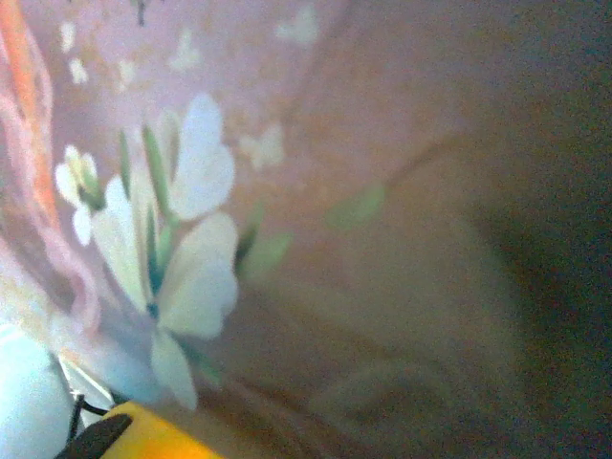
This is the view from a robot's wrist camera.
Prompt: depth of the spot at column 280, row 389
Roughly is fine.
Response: 10 centimetres

